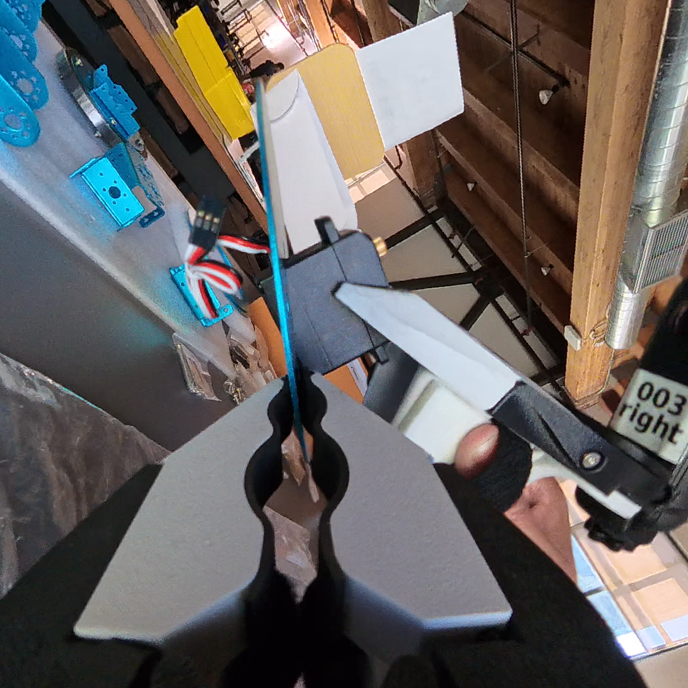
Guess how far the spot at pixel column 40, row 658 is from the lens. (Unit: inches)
2.0

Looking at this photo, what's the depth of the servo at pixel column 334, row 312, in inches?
6.2

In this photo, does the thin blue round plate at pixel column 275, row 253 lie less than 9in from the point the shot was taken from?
yes

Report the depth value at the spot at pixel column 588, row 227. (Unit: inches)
163.7

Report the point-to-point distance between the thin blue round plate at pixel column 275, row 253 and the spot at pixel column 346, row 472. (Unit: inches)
2.3

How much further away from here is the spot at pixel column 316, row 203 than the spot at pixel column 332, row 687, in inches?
17.9

